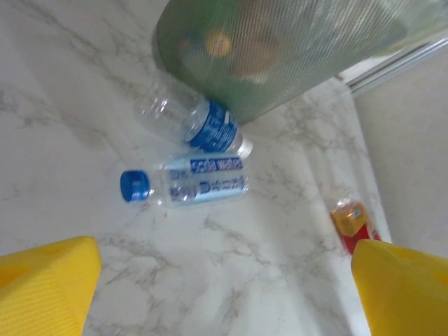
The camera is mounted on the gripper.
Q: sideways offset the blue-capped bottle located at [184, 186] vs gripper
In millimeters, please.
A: Close to 44 mm to the left.
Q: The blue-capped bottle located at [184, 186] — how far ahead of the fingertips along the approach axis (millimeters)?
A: About 173 mm along the axis.
